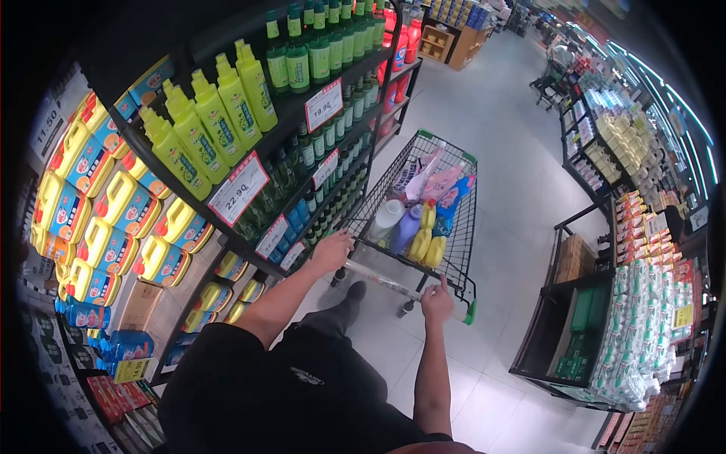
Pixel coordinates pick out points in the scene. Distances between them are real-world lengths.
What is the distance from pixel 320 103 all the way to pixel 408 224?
2.143ft

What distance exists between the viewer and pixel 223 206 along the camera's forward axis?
0.399 meters

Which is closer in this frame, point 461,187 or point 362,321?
point 461,187

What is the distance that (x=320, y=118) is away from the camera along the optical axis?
536mm

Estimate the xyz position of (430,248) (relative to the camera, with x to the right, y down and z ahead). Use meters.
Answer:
(0.273, 0.036, 1.029)

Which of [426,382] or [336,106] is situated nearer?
[426,382]

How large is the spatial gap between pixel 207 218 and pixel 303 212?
506 mm

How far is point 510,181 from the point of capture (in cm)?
183.0

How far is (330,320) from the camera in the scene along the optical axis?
30.52 inches

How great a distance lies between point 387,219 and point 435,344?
1.781 ft

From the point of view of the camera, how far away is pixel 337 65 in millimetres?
481

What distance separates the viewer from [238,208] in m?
0.445

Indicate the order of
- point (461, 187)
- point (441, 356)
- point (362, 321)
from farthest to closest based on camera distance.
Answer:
point (362, 321), point (461, 187), point (441, 356)

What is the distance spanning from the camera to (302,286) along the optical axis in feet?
1.699

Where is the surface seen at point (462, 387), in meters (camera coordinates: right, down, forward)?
(0.720, 1.146, 1.442)

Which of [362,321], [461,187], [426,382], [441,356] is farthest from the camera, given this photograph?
[362,321]

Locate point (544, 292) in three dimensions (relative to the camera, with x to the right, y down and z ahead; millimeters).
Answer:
(1591, 475, 1641)

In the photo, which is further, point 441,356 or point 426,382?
point 441,356

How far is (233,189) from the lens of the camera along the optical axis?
40.4 centimetres

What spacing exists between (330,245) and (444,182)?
669 mm

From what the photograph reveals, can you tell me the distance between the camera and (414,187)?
919 millimetres

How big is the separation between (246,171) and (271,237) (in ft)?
0.995

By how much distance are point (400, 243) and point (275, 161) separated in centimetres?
68.2
